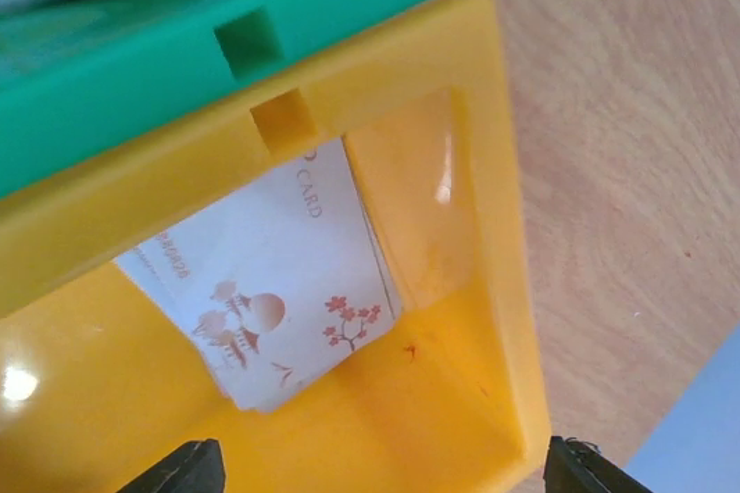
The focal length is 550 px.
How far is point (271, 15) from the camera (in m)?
0.065
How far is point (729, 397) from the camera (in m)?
0.360
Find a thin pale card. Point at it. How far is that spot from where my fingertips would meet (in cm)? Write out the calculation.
Where the fingertips would meet: at (384, 468), depth: about 9.5 cm
Thin pale card: at (275, 279), depth: about 14.6 cm
Ahead = object depth - fingertip depth = 14.6 - 9.5 = 5.1 cm
Right of the fingertips: about -2.9 cm
Down from the fingertips: about -3.3 cm
Distance = sqrt(ahead^2 + right^2 + down^2) = sqrt(5.1^2 + (-2.9)^2 + (-3.3)^2) = 6.7 cm
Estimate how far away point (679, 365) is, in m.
0.341
